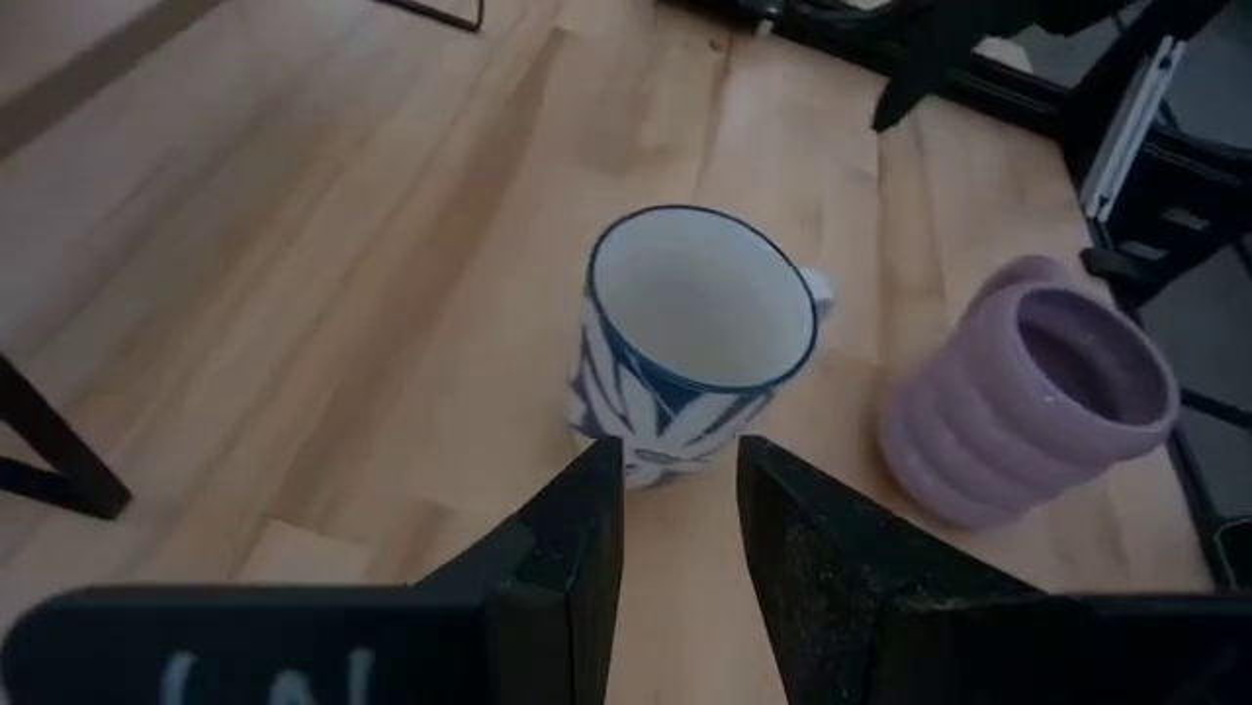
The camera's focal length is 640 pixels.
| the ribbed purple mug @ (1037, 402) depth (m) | 0.251 |
